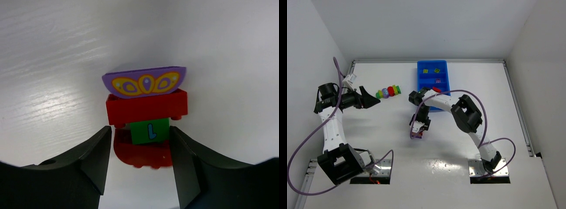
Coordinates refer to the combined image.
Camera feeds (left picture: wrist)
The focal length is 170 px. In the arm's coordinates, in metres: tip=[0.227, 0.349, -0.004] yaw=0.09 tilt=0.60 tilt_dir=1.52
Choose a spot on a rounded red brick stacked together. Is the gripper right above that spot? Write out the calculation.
Rounded red brick stacked together: at (146, 104)
Going straight down, the gripper lands at: (139, 131)
Error right in the picture ~ 0.003 m
Error up in the picture ~ 0.027 m
Picture right, in the arm's axes = (cos(yaw), sin(yaw)) = (cos(0.09), sin(0.09)) = (0.996, 0.090)
Picture up, in the arm's axes = (-sin(yaw), cos(yaw)) = (-0.090, 0.996)
Move = error right * picture right + error up * picture up = 0.003 * (0.996, 0.090) + 0.027 * (-0.090, 0.996) = (0.001, 0.027) m
Target = tip + move = (0.227, 0.349) + (0.001, 0.027) = (0.228, 0.376) m
Distance to move = sqrt(0.001**2 + 0.027**2) = 0.027 m
Lined up (within 0.02 m)? 0.027 >= 0.02, so no
